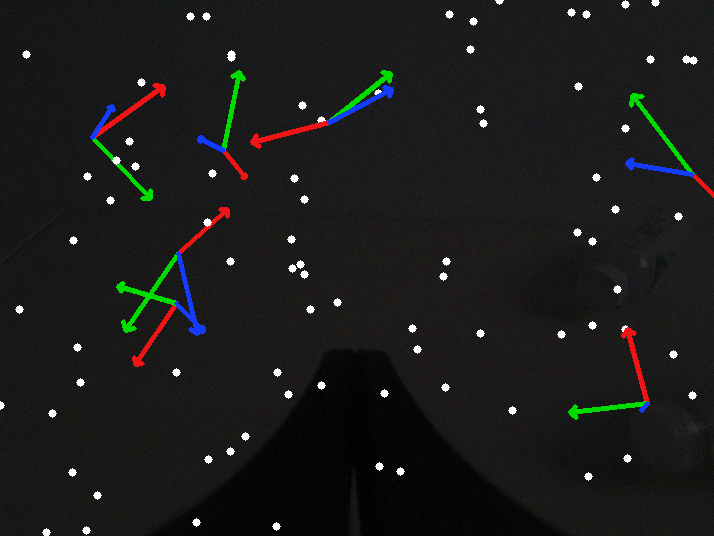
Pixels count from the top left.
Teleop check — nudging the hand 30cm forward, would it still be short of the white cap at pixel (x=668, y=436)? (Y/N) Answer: N
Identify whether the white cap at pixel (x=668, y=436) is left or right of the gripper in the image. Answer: Right
